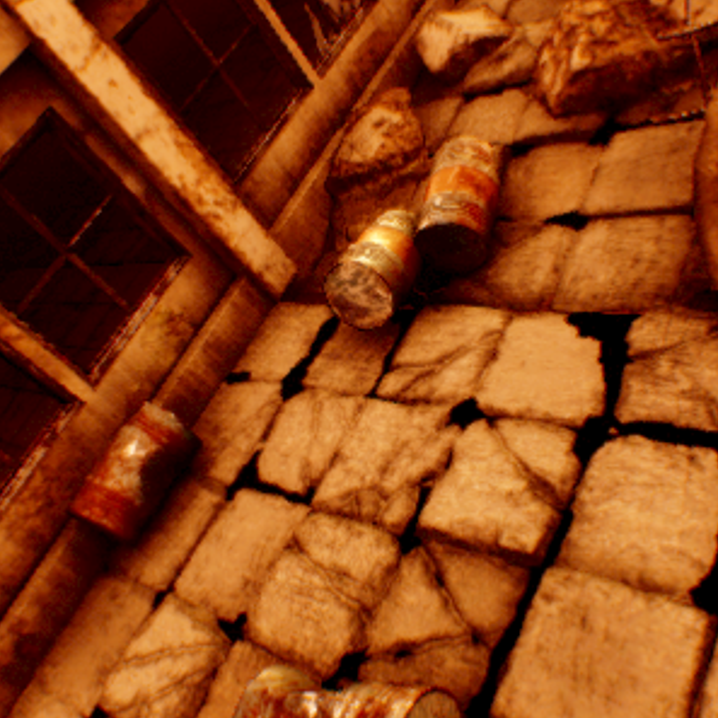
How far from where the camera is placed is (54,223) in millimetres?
10543

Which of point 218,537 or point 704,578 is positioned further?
point 218,537

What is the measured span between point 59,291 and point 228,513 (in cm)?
462

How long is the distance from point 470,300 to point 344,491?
5.56ft

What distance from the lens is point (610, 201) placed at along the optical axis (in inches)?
214

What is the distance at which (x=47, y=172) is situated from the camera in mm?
12494

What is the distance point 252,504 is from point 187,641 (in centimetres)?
99

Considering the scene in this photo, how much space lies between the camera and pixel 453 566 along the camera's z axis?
4181mm

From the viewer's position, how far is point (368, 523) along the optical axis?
15.3 ft

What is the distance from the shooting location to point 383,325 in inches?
214

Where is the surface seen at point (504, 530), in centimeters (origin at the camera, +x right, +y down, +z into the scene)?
(74, 88, 402)

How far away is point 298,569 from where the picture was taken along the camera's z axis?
15.1ft

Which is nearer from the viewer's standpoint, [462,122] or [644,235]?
[644,235]

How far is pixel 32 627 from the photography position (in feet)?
18.0

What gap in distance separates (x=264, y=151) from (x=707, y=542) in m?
4.97

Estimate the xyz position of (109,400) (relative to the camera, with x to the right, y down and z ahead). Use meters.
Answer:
(-1.91, 0.31, 5.92)

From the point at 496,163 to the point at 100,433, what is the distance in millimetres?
3635

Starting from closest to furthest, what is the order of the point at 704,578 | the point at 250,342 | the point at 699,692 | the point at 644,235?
the point at 699,692 → the point at 704,578 → the point at 644,235 → the point at 250,342

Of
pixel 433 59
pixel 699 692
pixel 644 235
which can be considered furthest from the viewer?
pixel 433 59

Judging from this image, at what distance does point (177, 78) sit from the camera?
11800mm

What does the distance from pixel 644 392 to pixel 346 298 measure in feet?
6.98

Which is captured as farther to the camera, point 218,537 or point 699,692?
point 218,537

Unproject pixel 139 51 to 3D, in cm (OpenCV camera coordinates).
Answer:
(-393, -548, 1356)
